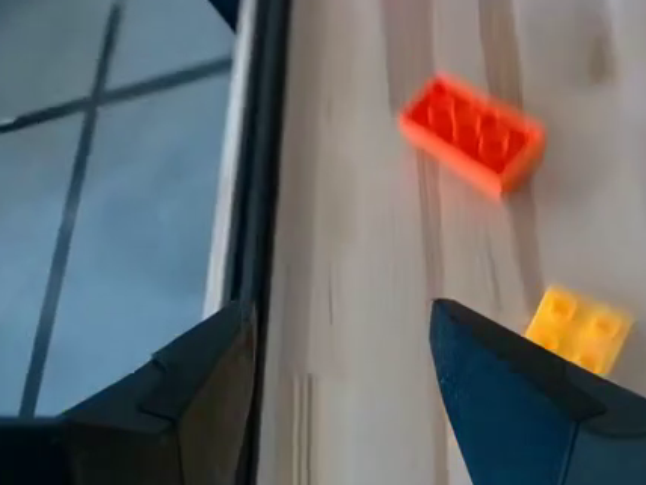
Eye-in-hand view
Prompt: Range to pixel [127, 262]?
A) 57 in B) 36 in C) 91 in
Response: A) 57 in

Prompt: i need the depth for pixel [52, 310]
A) 60 in B) 7 in C) 30 in D) 15 in
Response: A) 60 in

Prompt: What distance is pixel [446, 240] from the camera at?
A) 10 in B) 18 in
Response: A) 10 in

Prompt: Work out how far pixel [402, 121] is from the camera's viewpoint.
A) 3 in B) 10 in C) 6 in D) 4 in
Response: B) 10 in

Prompt: Compare the depth of pixel [234, 280] and pixel [77, 360]. Which is farther?
A) pixel [77, 360] B) pixel [234, 280]
Response: A) pixel [77, 360]

Prompt: What is the distance between the camera and pixel [225, 339]?
A) 2 in B) 3 in
Response: B) 3 in

Prompt: Please estimate how far pixel [234, 280] lies from pixel [225, 339].
A) 8 in B) 12 in
Response: A) 8 in

